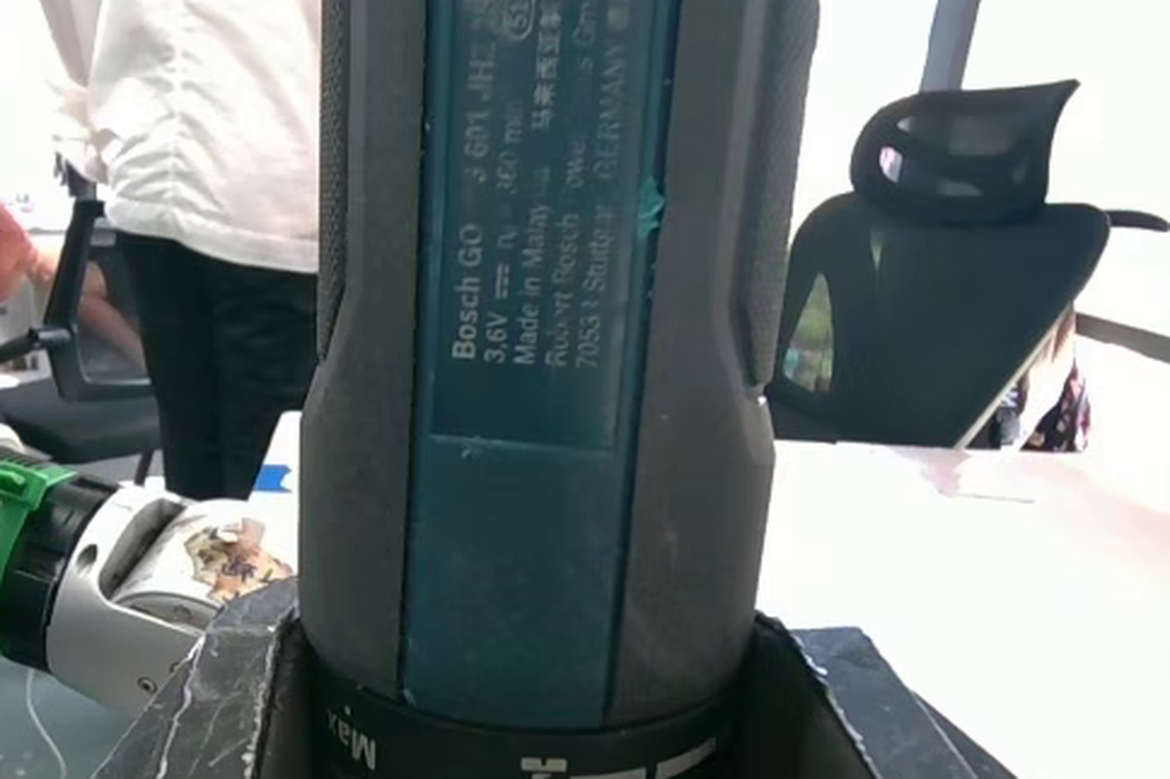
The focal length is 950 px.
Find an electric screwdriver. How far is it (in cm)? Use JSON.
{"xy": [566, 102], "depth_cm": 6.0}
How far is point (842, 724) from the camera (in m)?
0.067
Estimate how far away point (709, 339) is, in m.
0.065
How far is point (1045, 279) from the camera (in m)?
1.037
